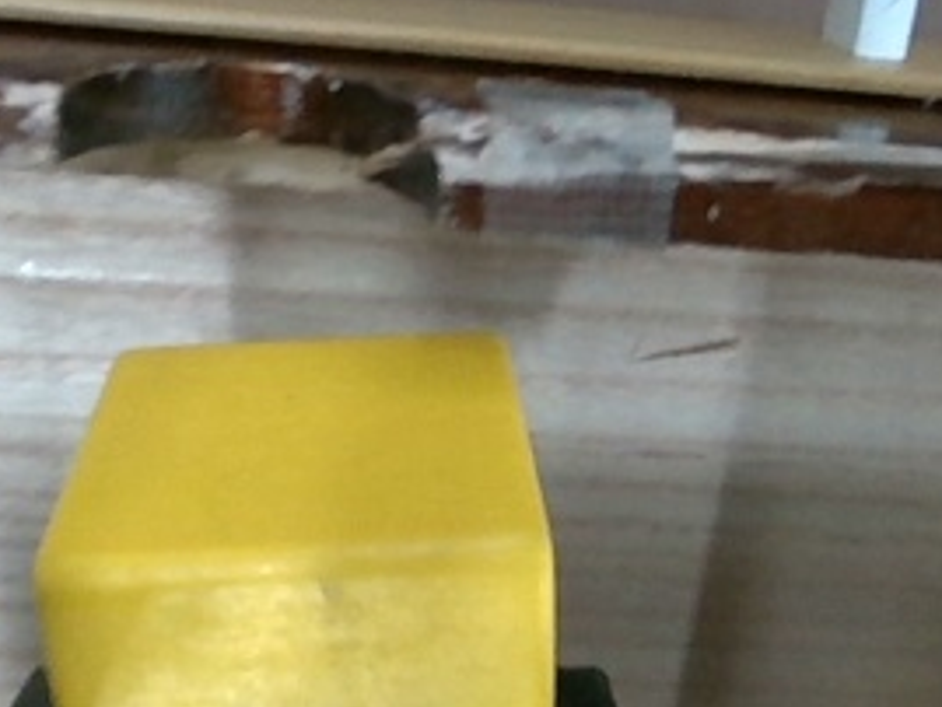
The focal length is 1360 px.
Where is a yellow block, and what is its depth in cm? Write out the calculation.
Position in the image: (295, 579)
Edge pixels: (46, 652), (550, 629)
Apparent size = sqrt((550 - 46)^2 + (652 - 629)^2) = 505 px
Real size ≈ 4.8 cm
Depth = focal length * real size / apparent size = 1360 * 4.8 / 505 = 12.9 cm
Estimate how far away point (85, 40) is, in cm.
15.5
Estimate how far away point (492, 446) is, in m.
0.144
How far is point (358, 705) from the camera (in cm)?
13.0
